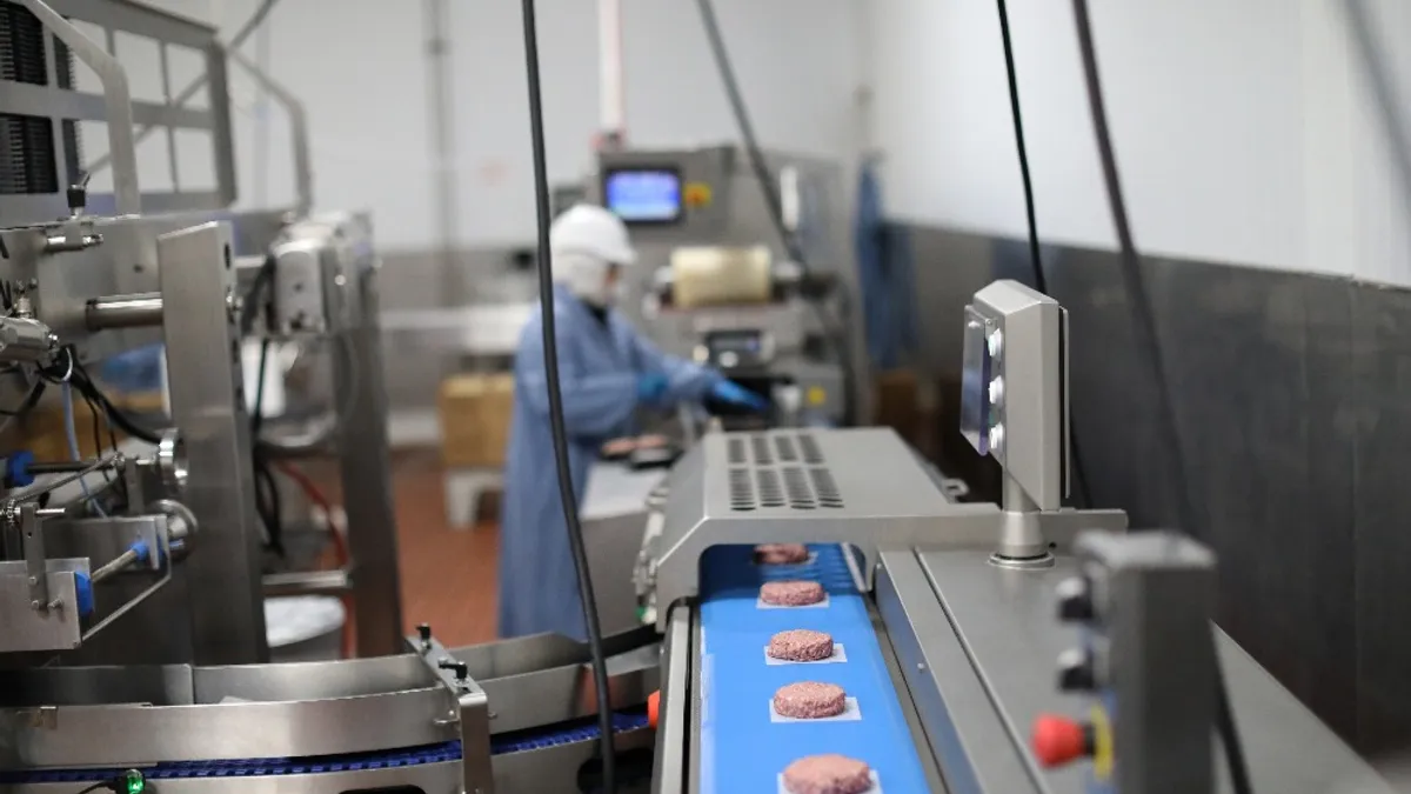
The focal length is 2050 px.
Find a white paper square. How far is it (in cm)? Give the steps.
Pixel: (868, 792)
Endpoints: (778, 785), (881, 782)
Apparent span = sqrt((881 - 778)**2 + (785 - 782)**2) = 103 px
Real span ~ 12.8 cm
Depth = focal length * real span / apparent span = 2050 * 12.8 / 103 = 254.8 cm
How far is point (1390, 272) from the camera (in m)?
3.066
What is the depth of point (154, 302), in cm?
341.0
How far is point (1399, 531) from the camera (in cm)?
305.1
